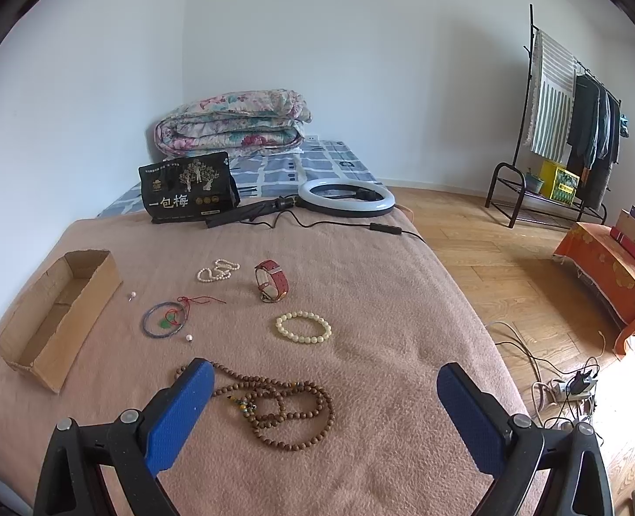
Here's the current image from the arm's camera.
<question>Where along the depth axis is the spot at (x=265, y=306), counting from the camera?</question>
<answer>36.7 centimeters</answer>
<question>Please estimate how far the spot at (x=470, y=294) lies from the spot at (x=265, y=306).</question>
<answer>84.5 centimeters</answer>
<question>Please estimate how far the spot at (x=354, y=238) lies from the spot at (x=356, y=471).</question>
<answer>41.9 centimeters</answer>
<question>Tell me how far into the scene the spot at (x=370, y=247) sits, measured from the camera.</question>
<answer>50.6 centimeters</answer>
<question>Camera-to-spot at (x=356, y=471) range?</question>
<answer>18.9 centimeters</answer>
